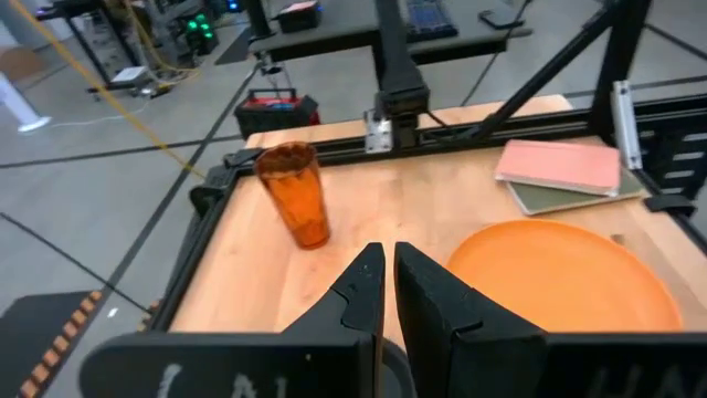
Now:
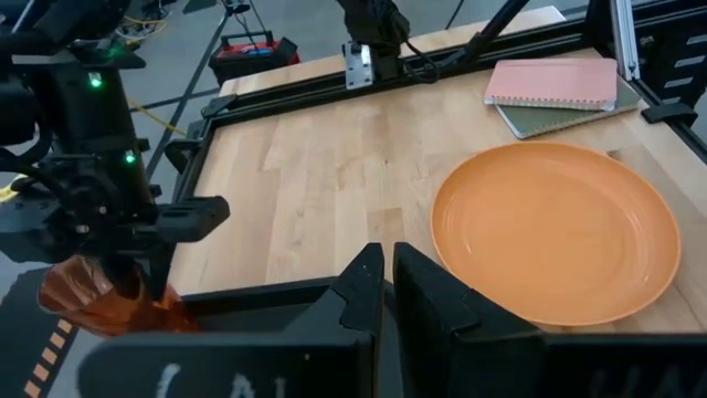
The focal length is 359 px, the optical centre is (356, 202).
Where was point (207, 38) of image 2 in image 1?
[233, 88]
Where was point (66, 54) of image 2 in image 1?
moved
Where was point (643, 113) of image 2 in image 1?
[645, 201]
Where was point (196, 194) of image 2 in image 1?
[213, 240]
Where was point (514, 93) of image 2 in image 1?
[523, 171]
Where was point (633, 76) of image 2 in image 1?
[635, 166]
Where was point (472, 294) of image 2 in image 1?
on the gripper
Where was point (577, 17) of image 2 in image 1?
[582, 107]
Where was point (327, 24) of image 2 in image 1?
[347, 86]
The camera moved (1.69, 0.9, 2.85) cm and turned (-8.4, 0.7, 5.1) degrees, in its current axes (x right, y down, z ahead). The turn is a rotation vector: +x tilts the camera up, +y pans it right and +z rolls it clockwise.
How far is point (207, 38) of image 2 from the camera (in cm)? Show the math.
Same point in image 1: (233, 88)
Lens distortion: small
Without the rotation = (233, 88) rotated by (8.4, -0.7, -5.1) degrees = (208, 39)
Disparity in x = 208 - 207 = 1 px, too small to triangulate
Depth by eye ≈ 382.9 cm
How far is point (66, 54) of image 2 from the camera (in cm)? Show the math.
Same point in image 1: it moved, so can't triangulate
Depth by eye ≈ 24.2 cm
